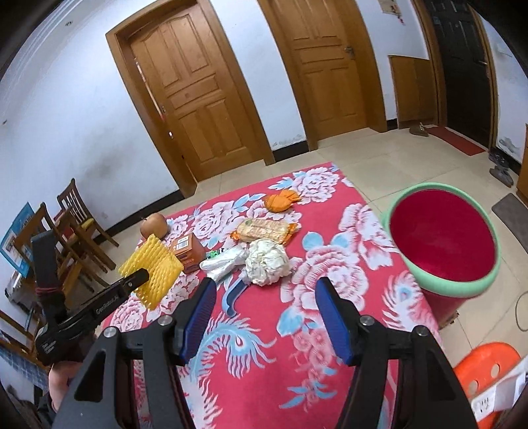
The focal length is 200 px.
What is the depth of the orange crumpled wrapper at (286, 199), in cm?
37.9
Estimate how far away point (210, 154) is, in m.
1.984
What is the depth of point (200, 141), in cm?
188.0
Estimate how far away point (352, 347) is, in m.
0.063
